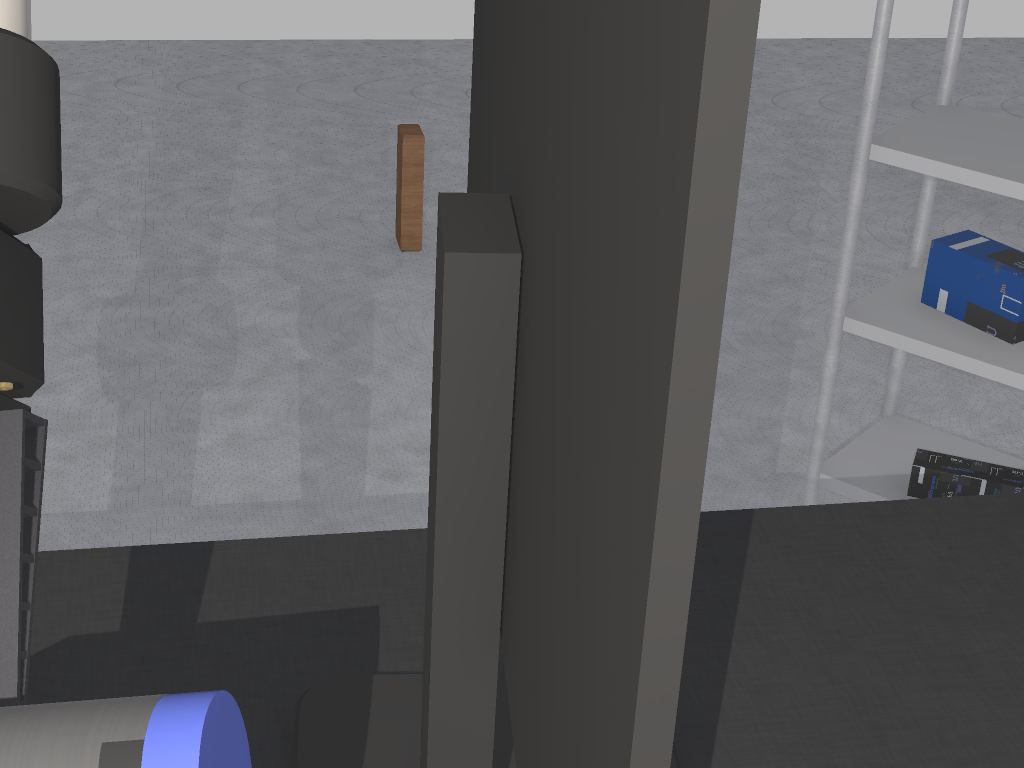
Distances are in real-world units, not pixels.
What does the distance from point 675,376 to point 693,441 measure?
0.014 meters

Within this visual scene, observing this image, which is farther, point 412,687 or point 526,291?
point 412,687

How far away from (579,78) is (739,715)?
445 millimetres

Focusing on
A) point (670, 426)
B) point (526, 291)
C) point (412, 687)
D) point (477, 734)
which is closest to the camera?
point (670, 426)

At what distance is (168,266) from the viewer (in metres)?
3.327

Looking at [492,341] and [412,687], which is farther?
[412,687]

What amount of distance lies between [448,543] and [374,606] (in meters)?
0.267

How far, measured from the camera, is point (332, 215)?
11.870 feet

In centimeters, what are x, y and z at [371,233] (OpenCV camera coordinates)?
(-29.8, -31.9, 353.7)

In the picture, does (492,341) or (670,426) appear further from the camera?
(492,341)

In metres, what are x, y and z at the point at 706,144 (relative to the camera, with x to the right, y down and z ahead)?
(0.031, -0.039, 0.268)

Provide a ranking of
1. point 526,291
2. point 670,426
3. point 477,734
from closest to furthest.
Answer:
point 670,426, point 526,291, point 477,734

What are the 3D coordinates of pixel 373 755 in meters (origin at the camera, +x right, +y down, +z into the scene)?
(-0.060, 0.162, 0.728)

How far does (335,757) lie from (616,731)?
0.405m

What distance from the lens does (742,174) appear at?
398.9 cm

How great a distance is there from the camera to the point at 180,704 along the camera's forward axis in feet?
1.435

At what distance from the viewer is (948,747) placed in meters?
0.769

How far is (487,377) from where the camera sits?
1.840 feet

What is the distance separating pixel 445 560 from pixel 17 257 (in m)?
0.185

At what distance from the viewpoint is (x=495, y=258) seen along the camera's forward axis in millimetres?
541

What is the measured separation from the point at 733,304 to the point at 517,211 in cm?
276.4

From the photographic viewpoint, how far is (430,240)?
3.519 metres

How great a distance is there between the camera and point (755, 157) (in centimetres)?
410.5
